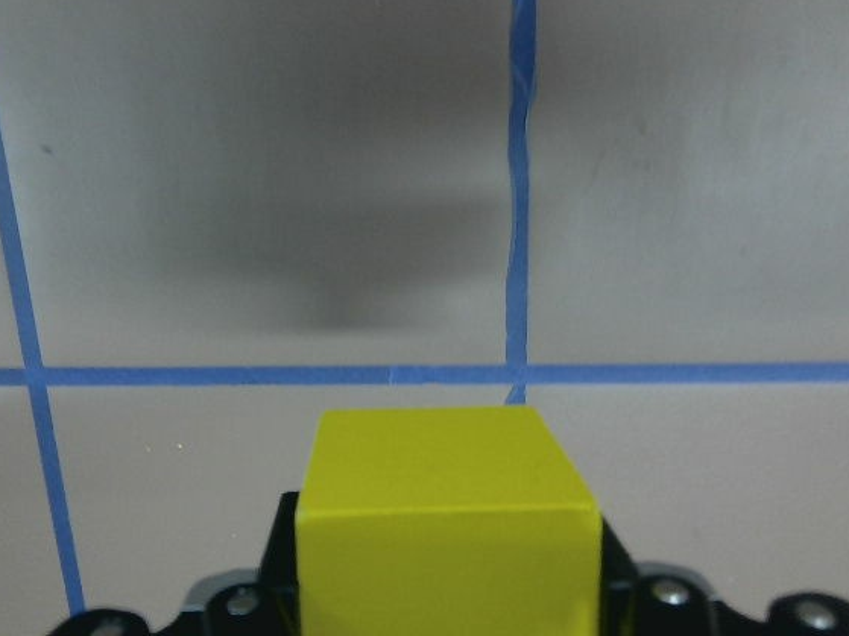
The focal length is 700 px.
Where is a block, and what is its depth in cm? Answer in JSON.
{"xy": [450, 521], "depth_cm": 11.9}
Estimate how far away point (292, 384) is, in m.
0.348
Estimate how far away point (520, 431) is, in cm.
15.2
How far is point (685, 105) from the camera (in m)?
0.298
